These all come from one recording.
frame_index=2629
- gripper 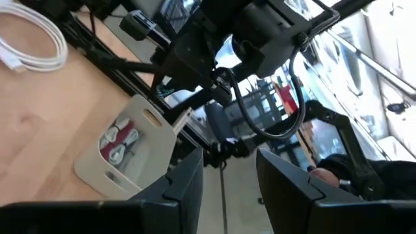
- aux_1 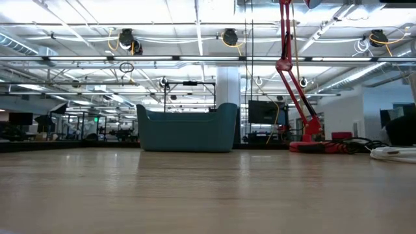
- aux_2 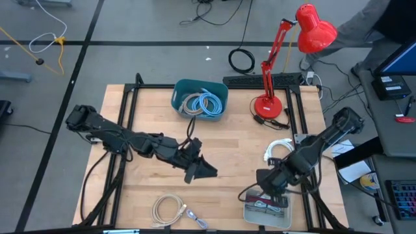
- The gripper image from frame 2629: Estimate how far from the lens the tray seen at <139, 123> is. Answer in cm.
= 49.0
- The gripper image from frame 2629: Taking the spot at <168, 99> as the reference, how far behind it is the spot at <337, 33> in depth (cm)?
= 339.7
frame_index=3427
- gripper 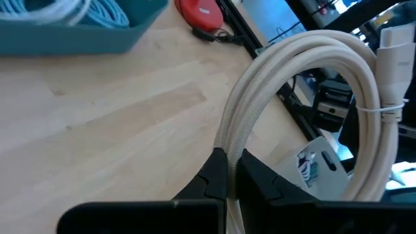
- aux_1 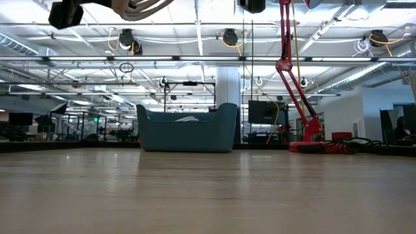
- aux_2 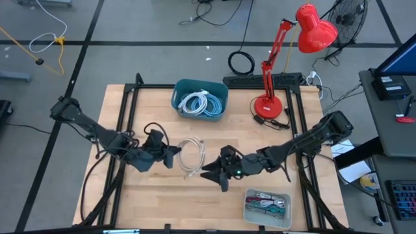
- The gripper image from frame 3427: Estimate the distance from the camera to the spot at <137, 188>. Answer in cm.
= 29.6
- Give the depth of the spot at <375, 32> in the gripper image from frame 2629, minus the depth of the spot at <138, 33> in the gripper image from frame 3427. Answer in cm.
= 329.6
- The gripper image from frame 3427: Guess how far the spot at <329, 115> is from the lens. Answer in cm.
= 23.9
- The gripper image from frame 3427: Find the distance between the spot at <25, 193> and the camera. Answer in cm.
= 22.5
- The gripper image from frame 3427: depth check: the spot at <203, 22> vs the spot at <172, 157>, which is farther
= spot at <203, 22>
